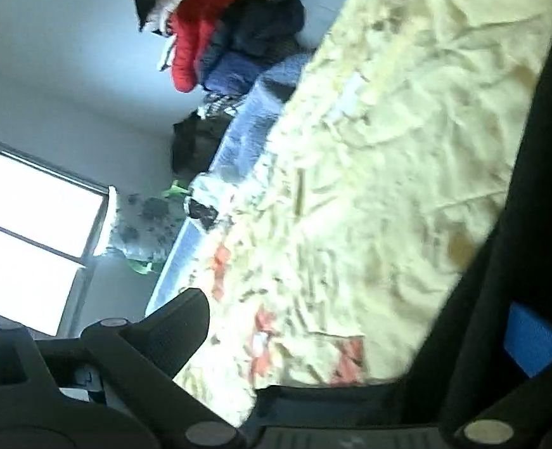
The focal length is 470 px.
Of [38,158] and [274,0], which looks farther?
[38,158]

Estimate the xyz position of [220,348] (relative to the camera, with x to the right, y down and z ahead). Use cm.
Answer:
(-8.5, 18.3, 69.0)

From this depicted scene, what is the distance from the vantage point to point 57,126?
2.947 metres

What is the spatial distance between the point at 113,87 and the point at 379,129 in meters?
2.889

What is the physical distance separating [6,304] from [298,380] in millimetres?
2485

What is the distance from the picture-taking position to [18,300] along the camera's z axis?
7.753 feet

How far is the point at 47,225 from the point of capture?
263.9 cm

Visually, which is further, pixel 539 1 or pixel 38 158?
pixel 38 158

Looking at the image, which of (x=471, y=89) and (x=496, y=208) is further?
(x=471, y=89)

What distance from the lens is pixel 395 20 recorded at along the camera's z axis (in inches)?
16.20

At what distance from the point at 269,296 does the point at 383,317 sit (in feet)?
0.832

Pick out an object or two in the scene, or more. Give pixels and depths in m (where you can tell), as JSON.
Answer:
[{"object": "window", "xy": [20, 240]}, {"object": "bed", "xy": [420, 113], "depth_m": 0.323}]

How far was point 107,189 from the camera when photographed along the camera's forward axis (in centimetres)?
286.9

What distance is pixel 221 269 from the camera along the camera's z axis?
828 mm

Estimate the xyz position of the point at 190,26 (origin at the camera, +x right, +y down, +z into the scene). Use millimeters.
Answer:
(-355, -759, 1727)

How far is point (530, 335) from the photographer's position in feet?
0.330

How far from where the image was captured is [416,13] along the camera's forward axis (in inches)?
14.54

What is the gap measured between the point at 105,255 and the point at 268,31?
1.512 meters
